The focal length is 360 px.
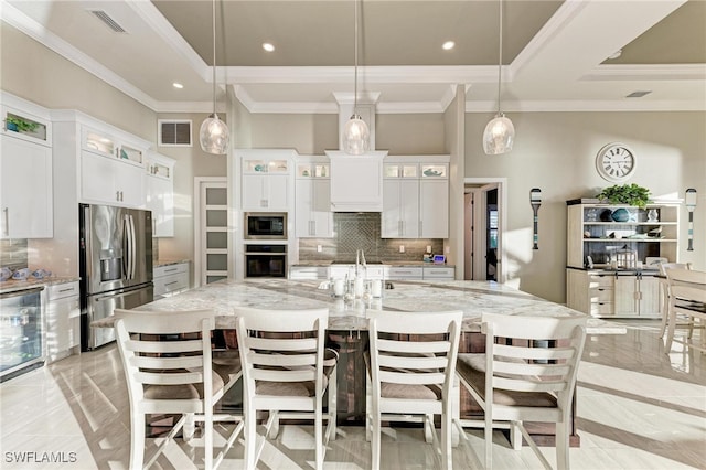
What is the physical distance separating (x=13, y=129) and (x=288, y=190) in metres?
2.99

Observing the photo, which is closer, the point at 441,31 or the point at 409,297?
the point at 409,297

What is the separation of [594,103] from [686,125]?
60.4 inches

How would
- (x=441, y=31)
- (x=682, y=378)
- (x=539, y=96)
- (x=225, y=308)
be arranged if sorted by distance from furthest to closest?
(x=539, y=96) → (x=441, y=31) → (x=682, y=378) → (x=225, y=308)

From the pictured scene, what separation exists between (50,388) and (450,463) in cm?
322

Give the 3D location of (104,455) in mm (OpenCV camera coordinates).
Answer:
(-1463, 1294, 2125)

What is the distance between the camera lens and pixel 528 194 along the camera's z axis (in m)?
5.76

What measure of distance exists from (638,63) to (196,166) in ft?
21.1

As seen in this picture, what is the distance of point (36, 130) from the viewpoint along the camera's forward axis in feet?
11.8

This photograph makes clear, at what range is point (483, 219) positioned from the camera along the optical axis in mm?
7160

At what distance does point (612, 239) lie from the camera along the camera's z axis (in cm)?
535

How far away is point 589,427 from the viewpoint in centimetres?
244

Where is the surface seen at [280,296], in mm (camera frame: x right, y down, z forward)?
(-526, 446, 2631)

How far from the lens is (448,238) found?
5.52m

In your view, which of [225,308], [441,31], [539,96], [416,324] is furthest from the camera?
[539,96]

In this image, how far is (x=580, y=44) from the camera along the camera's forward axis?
3.87m

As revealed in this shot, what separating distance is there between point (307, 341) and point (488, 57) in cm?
438

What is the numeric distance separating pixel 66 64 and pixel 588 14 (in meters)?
5.47

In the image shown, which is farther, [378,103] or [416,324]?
[378,103]

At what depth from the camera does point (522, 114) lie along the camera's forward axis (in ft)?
18.8

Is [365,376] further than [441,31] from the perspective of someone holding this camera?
No

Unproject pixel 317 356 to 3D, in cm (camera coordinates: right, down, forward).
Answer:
(-18, 60, 176)

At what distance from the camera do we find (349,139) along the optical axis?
292 centimetres
